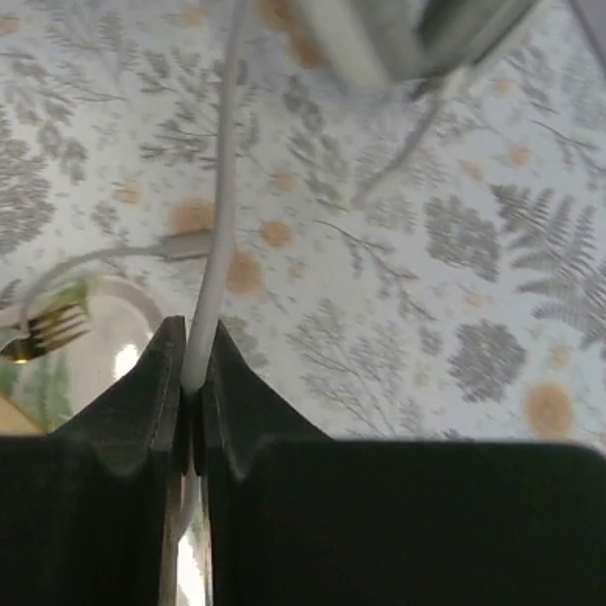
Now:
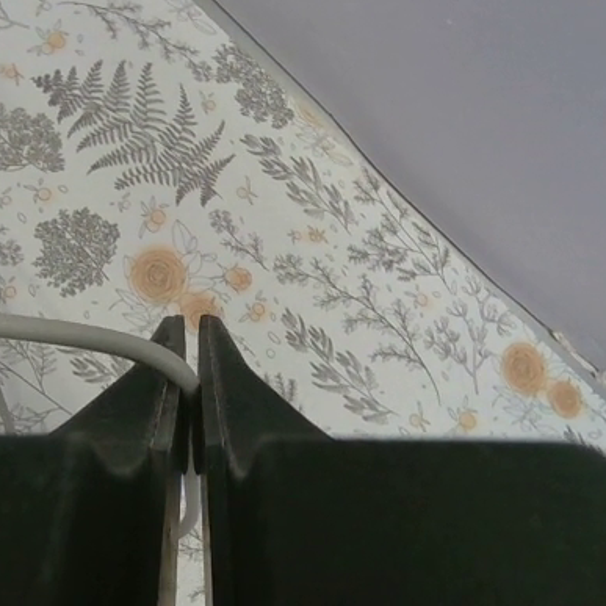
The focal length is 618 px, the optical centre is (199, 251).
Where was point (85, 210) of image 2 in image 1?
[503, 327]
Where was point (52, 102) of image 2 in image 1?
[501, 214]
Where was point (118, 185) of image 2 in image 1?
[536, 314]
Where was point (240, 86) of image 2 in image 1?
out of view
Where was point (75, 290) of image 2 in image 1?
[477, 399]
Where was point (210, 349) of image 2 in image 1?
on the gripper
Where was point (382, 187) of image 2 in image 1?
out of view
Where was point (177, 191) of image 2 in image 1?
[584, 339]
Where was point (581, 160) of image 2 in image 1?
out of view
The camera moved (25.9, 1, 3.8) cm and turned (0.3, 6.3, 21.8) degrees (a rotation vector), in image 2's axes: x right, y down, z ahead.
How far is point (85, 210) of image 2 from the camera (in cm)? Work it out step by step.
Match in image 1: (503, 327)
Lens distortion: small
Without the rotation = (503, 327) rotated by (-0.3, -6.3, -21.8) degrees = (431, 226)
Disparity in x = 431 - 85 = 346 px
Pixels from centre = 431 - 199 = 232 px
Depth = (focal length · move right - pixels from centre · move ahead) / disparity = (618 · 25.9 - 232 · 3.8) / 346 = (16006.2 - 881.6) / 346 = 15124.6 / 346 = 43.7 cm
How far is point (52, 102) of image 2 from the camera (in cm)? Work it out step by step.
Match in image 1: (501, 214)
Lens distortion: small
Without the rotation = (501, 214) rotated by (-0.3, -6.3, -21.8) degrees = (390, 126)
Disparity in x = 390 - 52 = 338 px
Pixels from centre = 390 - 199 = 191 px
Depth = (focal length · move right - pixels from centre · move ahead) / disparity = (618 · 25.9 - 191 · 3.8) / 338 = (16006.2 - 725.8) / 338 = 15280.4 / 338 = 45.2 cm
